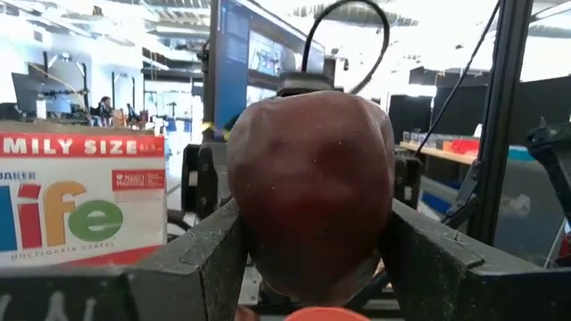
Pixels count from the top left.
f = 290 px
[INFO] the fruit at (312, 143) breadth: 0.049 metres
